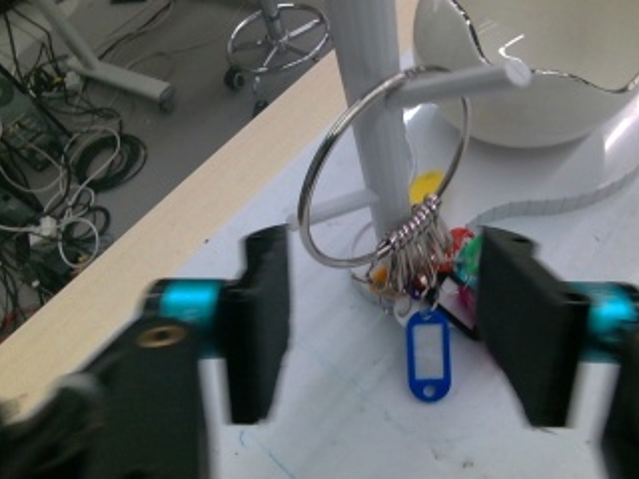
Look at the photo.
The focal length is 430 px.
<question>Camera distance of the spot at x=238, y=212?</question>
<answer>30.7 centimetres.</answer>
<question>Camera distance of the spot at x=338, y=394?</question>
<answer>22.6 centimetres.</answer>
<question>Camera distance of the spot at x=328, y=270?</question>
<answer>26.9 centimetres.</answer>
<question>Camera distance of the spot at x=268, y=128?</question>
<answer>37.7 centimetres.</answer>
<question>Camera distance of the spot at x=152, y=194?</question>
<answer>131.4 centimetres.</answer>
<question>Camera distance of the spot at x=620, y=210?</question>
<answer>24.9 centimetres.</answer>
